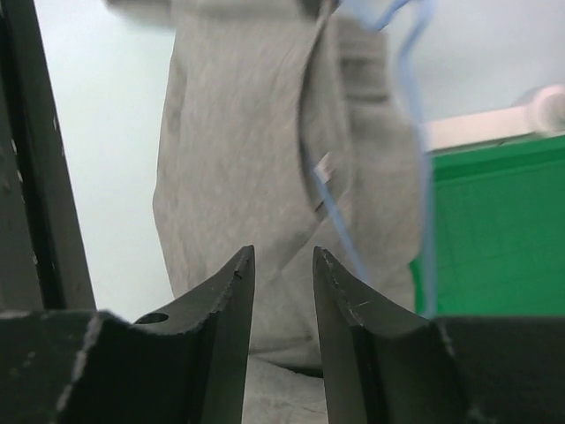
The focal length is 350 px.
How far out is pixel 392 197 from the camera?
0.27 m

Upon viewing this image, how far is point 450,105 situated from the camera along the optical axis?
352 millimetres

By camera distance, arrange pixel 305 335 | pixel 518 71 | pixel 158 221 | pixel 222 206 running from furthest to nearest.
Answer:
pixel 518 71
pixel 158 221
pixel 222 206
pixel 305 335

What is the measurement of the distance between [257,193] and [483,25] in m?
0.31

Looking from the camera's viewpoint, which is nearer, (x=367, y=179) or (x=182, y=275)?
(x=367, y=179)

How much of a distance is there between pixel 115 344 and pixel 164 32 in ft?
1.23

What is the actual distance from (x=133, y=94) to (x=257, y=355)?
0.27 metres

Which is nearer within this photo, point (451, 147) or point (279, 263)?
point (279, 263)

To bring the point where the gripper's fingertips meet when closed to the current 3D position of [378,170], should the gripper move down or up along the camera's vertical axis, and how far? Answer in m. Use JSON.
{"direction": "up", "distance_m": 0.047}

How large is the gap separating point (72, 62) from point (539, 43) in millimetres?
482

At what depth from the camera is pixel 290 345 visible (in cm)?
24.4

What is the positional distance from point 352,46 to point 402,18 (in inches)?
3.18

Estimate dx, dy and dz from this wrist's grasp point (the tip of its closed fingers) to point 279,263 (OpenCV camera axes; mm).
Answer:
(-4, 23, 106)

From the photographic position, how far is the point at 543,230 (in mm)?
344

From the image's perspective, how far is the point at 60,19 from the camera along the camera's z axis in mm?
338

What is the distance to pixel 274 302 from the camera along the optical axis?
0.832ft

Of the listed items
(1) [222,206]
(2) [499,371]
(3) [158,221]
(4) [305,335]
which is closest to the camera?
(2) [499,371]

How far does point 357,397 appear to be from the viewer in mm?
68

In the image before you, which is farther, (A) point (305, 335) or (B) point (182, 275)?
(B) point (182, 275)

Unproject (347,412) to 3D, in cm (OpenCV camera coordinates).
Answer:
(1.4, 4.7, 8.0)

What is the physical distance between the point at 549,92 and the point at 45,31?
1.628 feet

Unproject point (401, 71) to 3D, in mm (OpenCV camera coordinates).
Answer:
(117, -142, 352)

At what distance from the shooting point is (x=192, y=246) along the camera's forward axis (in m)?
0.31

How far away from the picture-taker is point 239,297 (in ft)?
0.33

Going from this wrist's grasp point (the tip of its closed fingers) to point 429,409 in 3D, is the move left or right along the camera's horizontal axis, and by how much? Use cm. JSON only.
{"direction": "right", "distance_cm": 1.7}

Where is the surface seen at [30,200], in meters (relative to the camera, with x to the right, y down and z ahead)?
(-0.239, -0.009, 0.317)

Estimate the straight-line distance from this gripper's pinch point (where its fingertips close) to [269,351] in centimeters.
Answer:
12.8
